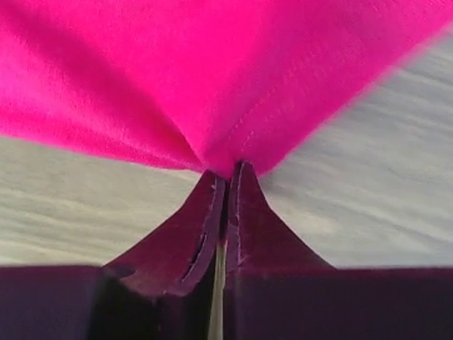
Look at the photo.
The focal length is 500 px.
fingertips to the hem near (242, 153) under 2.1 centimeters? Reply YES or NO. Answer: YES
